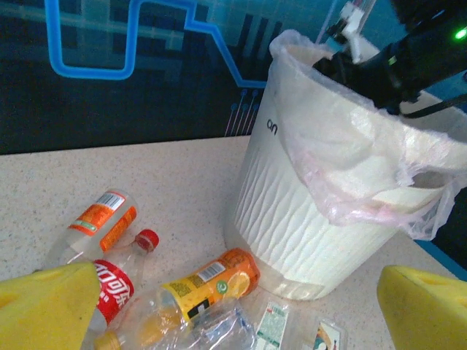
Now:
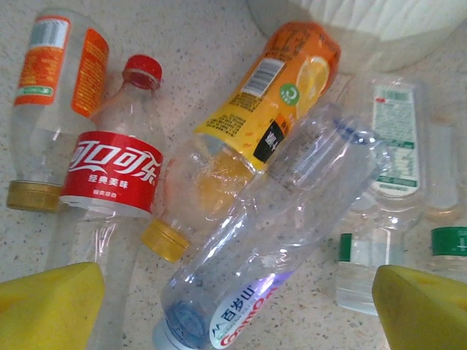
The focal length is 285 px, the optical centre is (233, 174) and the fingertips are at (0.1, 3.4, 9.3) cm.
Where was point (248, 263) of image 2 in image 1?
out of view
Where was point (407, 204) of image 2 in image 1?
out of view
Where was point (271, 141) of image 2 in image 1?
[200, 309]
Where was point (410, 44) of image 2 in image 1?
[301, 286]
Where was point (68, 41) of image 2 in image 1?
[119, 209]
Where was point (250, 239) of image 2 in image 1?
out of view
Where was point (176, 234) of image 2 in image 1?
[119, 346]
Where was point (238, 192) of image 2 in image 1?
[168, 333]
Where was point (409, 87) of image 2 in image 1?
[288, 311]
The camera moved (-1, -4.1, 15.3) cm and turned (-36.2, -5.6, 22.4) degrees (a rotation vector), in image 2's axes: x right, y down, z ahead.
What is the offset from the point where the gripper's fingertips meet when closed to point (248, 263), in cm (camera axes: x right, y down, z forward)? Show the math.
In image 1: out of view, so can't triangulate
Depth by eye ≈ 15.5 cm
Right of the camera = (x - centre x) × depth / focal length = (248 - 233) × 15.5 / 285 = 0.8 cm
Down from the camera = (y - centre y) × depth / focal length = (263 - 174) × 15.5 / 285 = 4.8 cm
From the fingertips = (right, down, depth) - fingertips = (0.8, 4.8, 15.5) - (0.1, 3.4, 9.3) = (0.7, 1.4, 6.2) cm
Between the fingers? no
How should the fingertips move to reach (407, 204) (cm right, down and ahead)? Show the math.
In image 1: out of view, so can't triangulate
Depth by eye ≈ 17.4 cm
Right of the camera ≈ 10.8 cm
Down from the camera ≈ 1.9 cm
From the fingertips = (right, down, depth) - fingertips = (10.8, 1.9, 17.4) - (0.1, 3.4, 9.3) = (10.7, -1.5, 8.1) cm
Between the fingers? no
